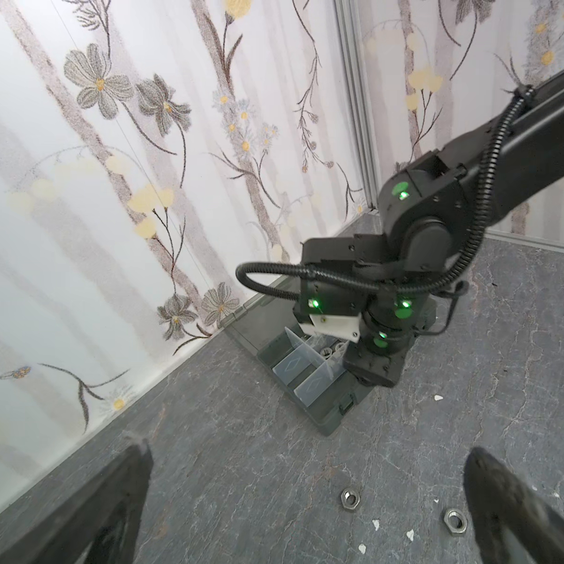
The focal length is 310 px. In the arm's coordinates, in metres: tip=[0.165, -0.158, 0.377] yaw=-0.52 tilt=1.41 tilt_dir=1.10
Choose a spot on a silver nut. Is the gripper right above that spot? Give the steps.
Silver nut: pixel (350, 498)
Where the gripper would land: below the image
Error right in the image: about -0.035 m
Error up in the image: about 0.131 m
Image right, in the arm's axes = (cos(yaw), sin(yaw)) = (cos(-0.52), sin(-0.52)) = (0.868, -0.497)
Image up, in the arm's axes = (-sin(yaw), cos(yaw)) = (0.497, 0.868)
Move = error right * image right + error up * image up = -0.035 * (0.868, -0.497) + 0.131 * (0.497, 0.868) = (0.035, 0.131) m
Target = tip + move = (0.165, -0.158) + (0.035, 0.131) = (0.200, -0.027) m
Distance to move = sqrt(0.035^2 + 0.131^2) = 0.136 m
Lined up (within 0.02 m)? 0.136 >= 0.02, so no
